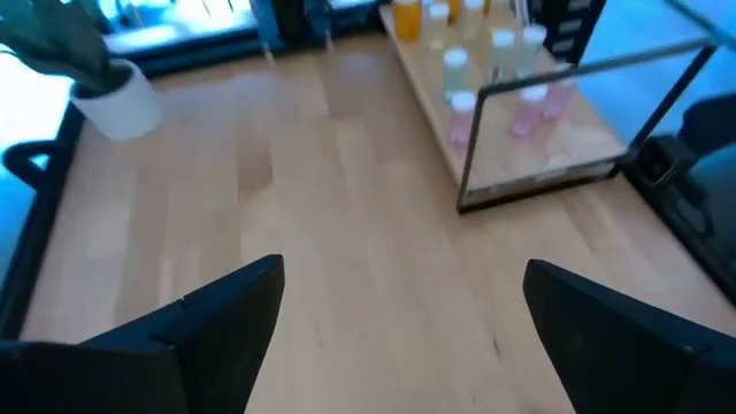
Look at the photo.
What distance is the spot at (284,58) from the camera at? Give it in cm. 64.6 cm
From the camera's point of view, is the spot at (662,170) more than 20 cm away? yes
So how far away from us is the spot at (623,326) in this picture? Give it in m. 0.069 m
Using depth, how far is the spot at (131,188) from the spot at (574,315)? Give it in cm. 56.5 cm
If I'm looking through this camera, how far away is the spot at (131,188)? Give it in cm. 50.4 cm
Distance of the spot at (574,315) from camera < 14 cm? yes
